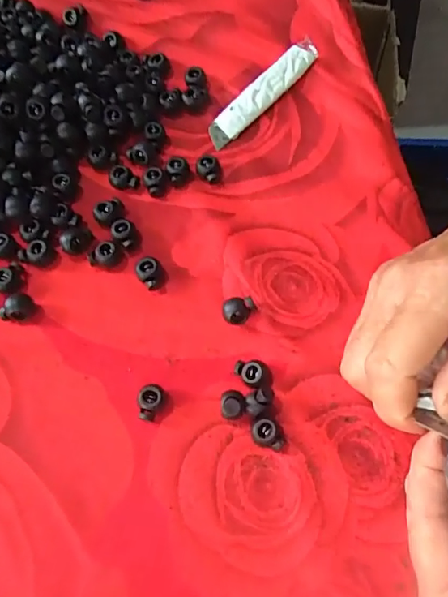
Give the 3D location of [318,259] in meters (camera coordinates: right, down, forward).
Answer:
(0.057, -0.023, 0.288)

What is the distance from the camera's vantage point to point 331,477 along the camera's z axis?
241 millimetres

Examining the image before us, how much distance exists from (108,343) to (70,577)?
11.7 centimetres

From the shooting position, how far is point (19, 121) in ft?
0.98

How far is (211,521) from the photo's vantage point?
0.24m

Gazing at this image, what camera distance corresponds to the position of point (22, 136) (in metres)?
0.29

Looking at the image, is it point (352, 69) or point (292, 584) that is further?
point (352, 69)

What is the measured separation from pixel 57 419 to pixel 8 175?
0.15m

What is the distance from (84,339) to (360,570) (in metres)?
0.19

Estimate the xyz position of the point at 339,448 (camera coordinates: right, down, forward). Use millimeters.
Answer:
(60, 78, 247)

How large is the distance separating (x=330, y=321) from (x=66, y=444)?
0.522 ft

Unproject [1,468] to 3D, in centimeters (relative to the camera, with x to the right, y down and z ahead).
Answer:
(-11.4, 8.7, 24.7)

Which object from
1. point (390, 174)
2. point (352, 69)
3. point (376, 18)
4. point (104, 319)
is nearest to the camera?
point (104, 319)

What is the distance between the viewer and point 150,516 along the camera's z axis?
0.24m

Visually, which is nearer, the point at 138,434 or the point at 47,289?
the point at 138,434

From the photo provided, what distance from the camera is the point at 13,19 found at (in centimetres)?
35.1

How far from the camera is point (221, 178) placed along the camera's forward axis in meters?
0.31

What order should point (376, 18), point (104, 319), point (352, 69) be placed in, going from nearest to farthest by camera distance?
point (104, 319) → point (352, 69) → point (376, 18)

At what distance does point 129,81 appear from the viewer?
1.092 ft

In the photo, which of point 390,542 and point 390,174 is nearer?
point 390,542

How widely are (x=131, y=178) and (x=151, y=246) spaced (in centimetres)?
4.8

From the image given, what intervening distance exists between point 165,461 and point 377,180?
0.716 ft

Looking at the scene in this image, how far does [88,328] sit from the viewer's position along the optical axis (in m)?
0.28
